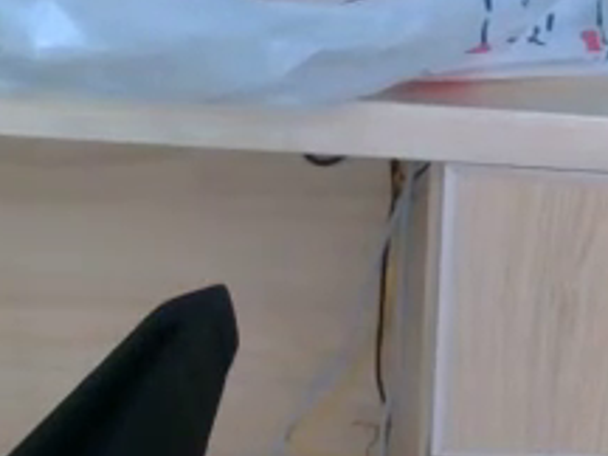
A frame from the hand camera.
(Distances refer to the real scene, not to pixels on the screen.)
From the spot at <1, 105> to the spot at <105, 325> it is 61 cm.
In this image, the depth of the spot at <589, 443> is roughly 36 cm.
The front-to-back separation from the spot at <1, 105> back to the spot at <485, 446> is 6 cm.
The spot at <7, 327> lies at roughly 93 cm from the camera.
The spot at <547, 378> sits 35 cm from the camera.
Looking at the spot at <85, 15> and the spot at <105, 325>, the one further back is the spot at <105, 325>.
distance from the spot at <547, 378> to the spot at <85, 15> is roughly 21 cm
